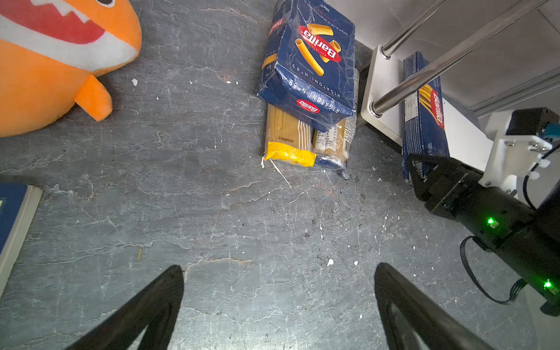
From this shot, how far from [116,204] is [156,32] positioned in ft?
0.807

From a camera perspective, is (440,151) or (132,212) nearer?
(132,212)

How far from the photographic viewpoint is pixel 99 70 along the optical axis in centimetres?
22.3

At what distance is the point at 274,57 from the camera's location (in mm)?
265

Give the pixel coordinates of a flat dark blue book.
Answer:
(11, 212)

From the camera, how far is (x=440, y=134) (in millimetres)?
342

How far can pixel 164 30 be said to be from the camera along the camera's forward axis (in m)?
0.307

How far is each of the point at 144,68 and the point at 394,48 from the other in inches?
18.22

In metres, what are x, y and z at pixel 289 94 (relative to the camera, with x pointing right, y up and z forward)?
(0.013, 0.091, 0.267)

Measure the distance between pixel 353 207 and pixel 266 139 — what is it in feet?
0.649

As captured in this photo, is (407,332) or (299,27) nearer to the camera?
(407,332)

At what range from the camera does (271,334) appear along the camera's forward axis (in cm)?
25.1

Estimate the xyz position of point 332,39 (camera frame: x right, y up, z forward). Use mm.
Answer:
(90, 202, 336)

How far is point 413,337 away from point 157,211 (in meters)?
0.259

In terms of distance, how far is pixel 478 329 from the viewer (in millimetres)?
403

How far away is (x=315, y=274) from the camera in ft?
0.973

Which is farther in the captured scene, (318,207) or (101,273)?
(318,207)

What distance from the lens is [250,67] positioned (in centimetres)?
35.5
